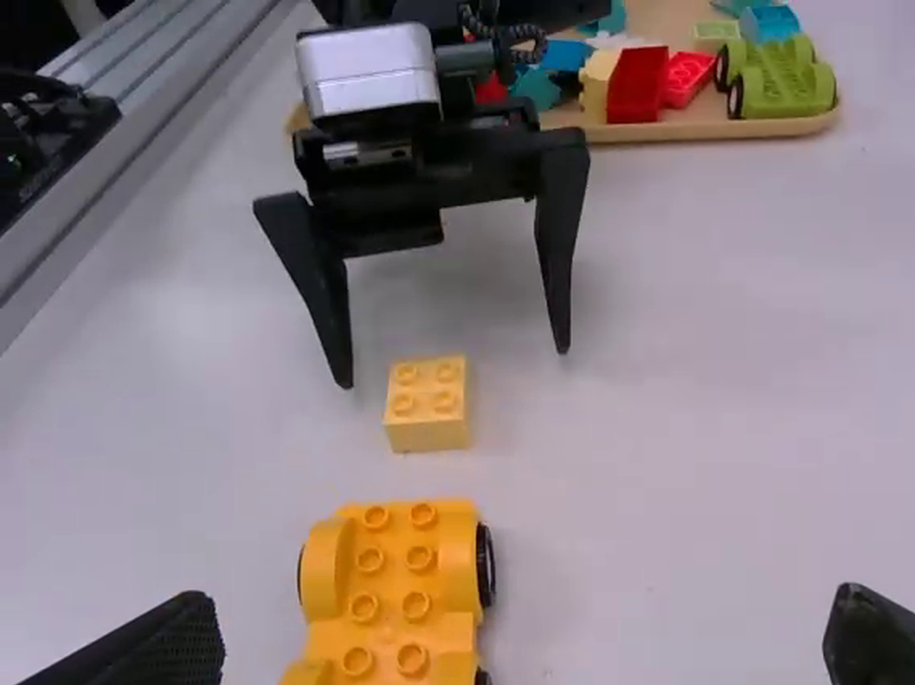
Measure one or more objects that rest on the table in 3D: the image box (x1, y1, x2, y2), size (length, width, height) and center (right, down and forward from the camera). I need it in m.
- yellow toy brick: [383, 355, 470, 453]; [0.033, 0.032, 0.022]; [-0.011, 0.027, 0.263] m

